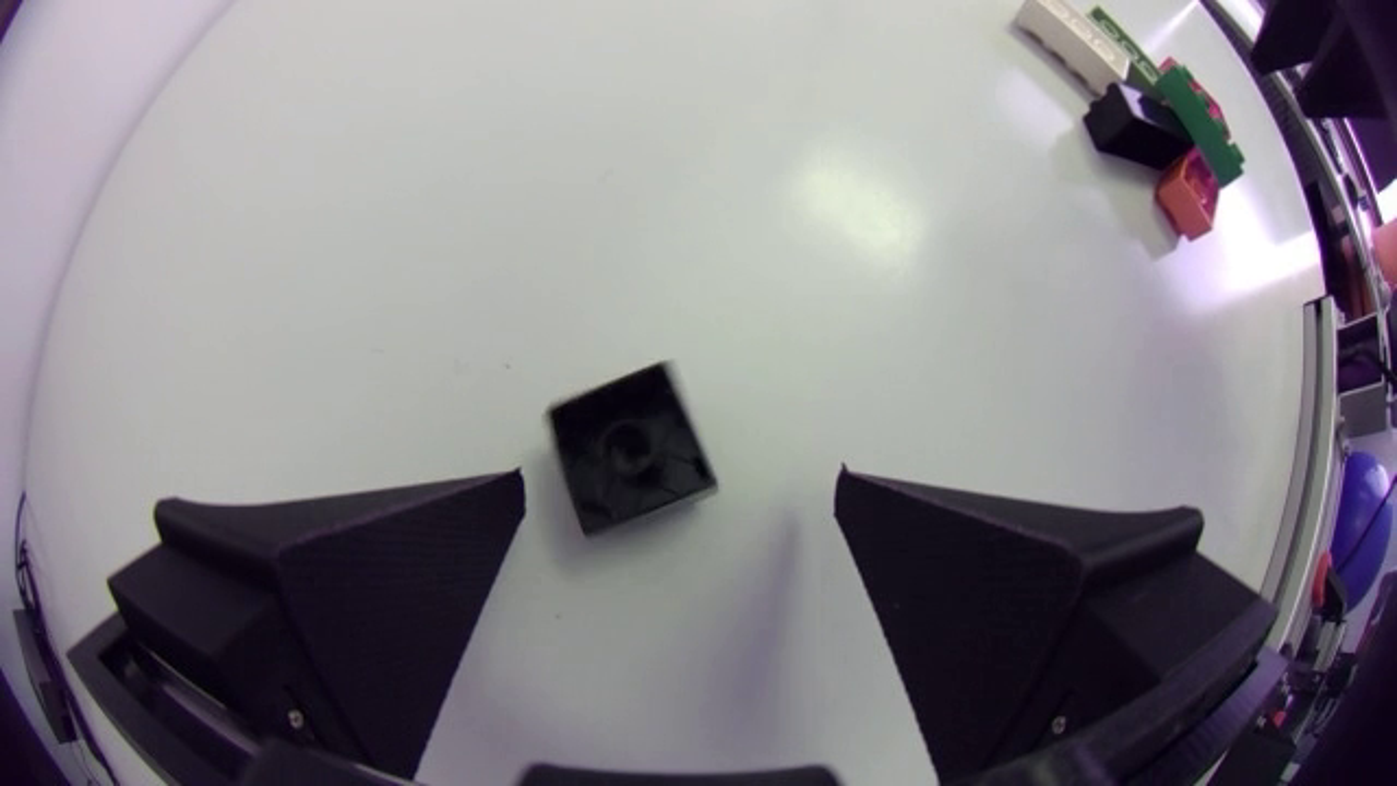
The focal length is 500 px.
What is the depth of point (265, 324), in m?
0.14
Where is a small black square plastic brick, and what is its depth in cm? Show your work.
Position in the image: (634, 457)
Edge pixels: (565, 473), (690, 425)
Size in the image = sqrt((690 - 565)^2 + (473 - 425)^2) = 134 px
Actual size ≈ 3.1 cm
Distance = focal length * actual size / size in the image = 500 * 3.1 / 134 = 11.6 cm
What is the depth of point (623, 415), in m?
0.11
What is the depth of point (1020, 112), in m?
0.15
